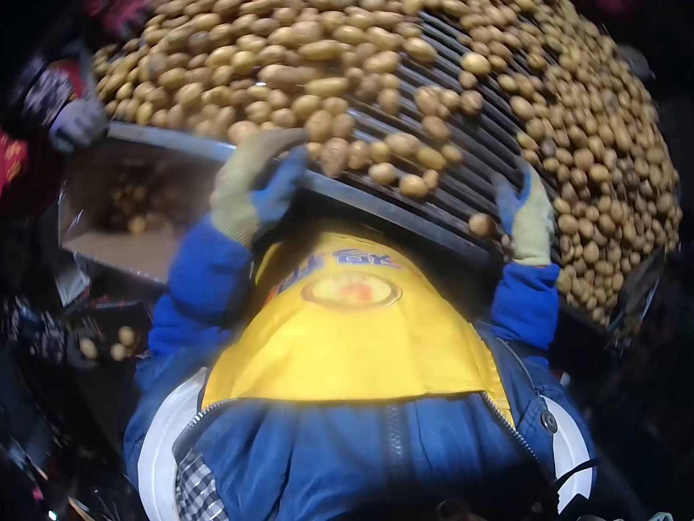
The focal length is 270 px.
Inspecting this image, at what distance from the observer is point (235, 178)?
0.789ft

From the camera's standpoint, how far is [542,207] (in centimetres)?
30.1

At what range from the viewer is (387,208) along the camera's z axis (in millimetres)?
392

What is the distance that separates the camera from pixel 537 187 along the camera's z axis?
308 millimetres

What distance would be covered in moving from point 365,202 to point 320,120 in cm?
14.3

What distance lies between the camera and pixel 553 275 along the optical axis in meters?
0.301

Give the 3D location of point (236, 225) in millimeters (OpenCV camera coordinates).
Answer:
(-116, -38, 262)

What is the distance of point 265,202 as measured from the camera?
0.259m

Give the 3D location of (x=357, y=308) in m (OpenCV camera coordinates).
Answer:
(0.007, 0.034, 0.189)

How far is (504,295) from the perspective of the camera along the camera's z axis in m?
0.330

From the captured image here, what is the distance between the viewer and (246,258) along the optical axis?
10.93 inches

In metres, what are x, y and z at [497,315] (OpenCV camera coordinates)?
(0.220, 0.077, 0.341)

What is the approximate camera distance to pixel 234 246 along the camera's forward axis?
0.269m
